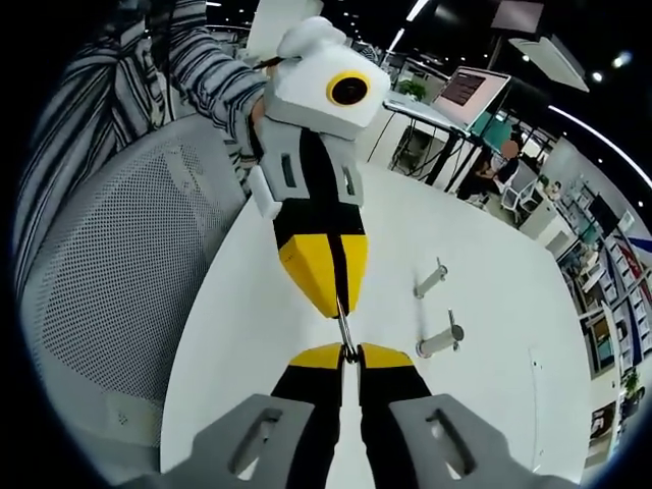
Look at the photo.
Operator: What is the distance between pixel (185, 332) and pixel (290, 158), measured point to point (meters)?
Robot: 0.202
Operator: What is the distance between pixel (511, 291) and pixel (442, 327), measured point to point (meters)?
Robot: 0.263
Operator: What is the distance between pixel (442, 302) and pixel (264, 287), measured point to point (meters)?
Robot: 0.252
